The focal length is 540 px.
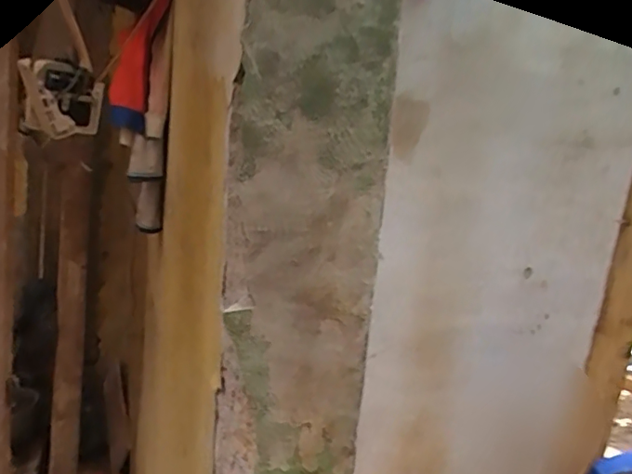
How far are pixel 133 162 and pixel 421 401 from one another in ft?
3.074

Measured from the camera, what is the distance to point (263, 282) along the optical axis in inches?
15.44

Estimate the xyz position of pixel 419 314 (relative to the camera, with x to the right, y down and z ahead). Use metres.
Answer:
(0.259, 0.194, 1.336)

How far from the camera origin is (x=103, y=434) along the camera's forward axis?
226.2 cm

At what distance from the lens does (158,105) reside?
1.028 metres

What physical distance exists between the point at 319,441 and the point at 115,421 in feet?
6.824

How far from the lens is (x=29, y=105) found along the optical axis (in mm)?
619

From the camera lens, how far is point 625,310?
968 mm

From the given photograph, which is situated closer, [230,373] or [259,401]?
[259,401]

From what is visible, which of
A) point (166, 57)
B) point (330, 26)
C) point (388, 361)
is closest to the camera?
point (330, 26)

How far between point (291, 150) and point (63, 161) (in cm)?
110.9

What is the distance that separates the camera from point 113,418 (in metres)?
2.273

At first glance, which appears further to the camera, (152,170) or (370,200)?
(152,170)

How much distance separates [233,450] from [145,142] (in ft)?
2.262

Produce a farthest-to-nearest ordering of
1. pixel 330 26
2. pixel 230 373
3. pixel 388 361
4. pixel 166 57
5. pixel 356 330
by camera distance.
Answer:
1. pixel 388 361
2. pixel 166 57
3. pixel 230 373
4. pixel 356 330
5. pixel 330 26

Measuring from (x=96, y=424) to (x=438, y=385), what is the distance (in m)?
1.608

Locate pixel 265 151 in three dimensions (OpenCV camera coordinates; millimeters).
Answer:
(-35, -60, 373)

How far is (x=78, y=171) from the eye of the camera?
1303 mm

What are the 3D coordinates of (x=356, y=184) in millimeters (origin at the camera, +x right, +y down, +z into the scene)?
(30, -40, 404)

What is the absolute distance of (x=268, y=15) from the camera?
352 millimetres

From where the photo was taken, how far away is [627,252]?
912 millimetres

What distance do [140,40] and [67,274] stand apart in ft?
2.132

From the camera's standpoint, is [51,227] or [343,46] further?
[51,227]
